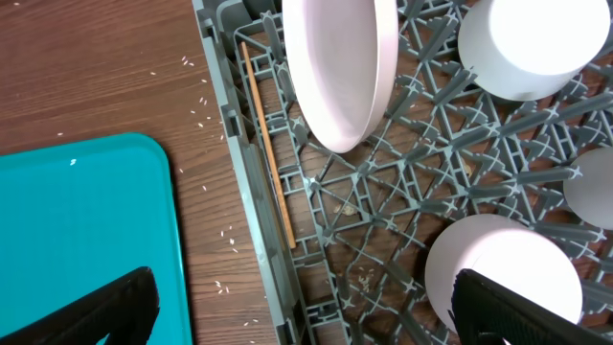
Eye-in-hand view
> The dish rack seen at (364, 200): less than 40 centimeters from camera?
yes
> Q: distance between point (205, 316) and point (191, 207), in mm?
126 millimeters
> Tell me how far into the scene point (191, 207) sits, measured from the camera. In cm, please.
36.7 centimeters
